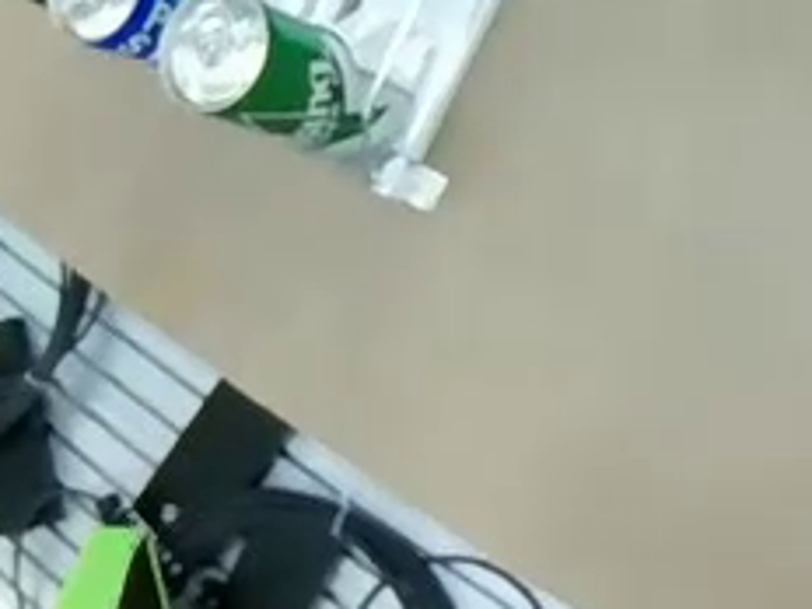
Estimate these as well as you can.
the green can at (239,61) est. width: 4.6 cm
